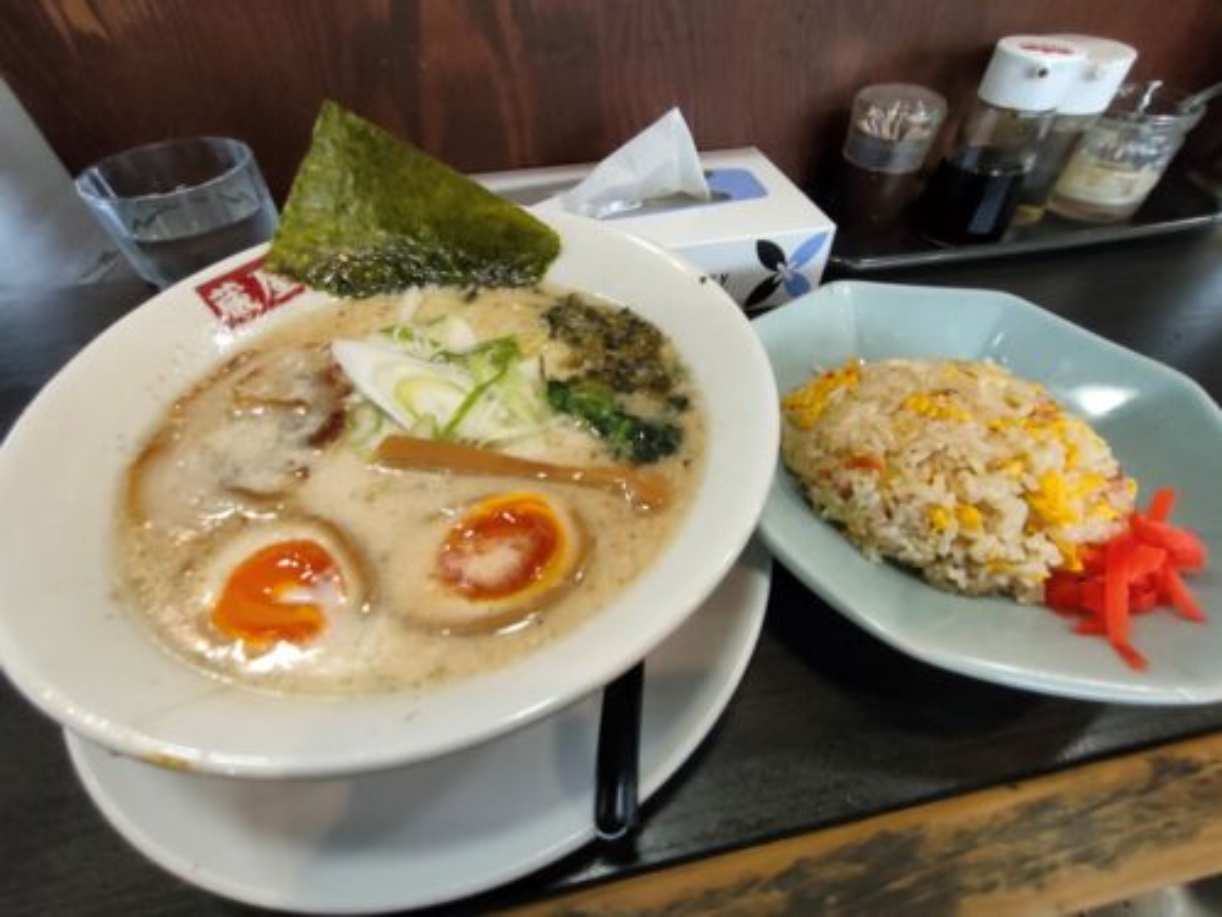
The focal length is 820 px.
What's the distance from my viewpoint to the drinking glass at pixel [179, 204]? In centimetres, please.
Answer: Roughly 37 centimetres from the viewpoint.
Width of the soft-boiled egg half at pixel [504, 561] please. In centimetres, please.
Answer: Just about 4 centimetres.
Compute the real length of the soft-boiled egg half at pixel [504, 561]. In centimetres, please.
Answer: 5 centimetres.
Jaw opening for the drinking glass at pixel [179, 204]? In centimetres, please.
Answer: Around 9 centimetres, I'd say.
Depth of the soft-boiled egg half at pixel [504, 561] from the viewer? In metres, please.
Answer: 0.23 metres from the camera.
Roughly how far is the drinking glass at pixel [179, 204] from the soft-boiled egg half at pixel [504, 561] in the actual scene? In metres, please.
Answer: ~0.26 metres
